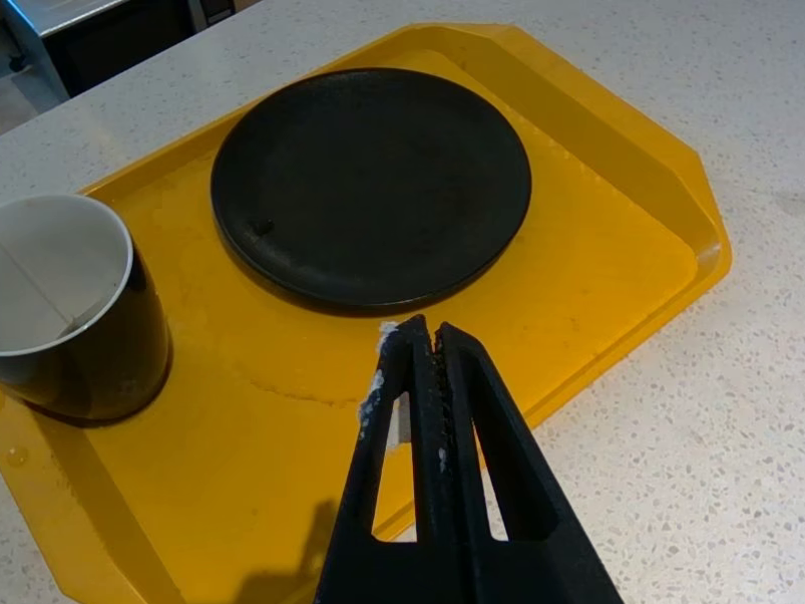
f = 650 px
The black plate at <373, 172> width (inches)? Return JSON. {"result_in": 7.9}
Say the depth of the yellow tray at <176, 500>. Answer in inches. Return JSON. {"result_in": 13.1}
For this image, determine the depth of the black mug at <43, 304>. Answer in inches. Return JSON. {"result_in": 13.3}
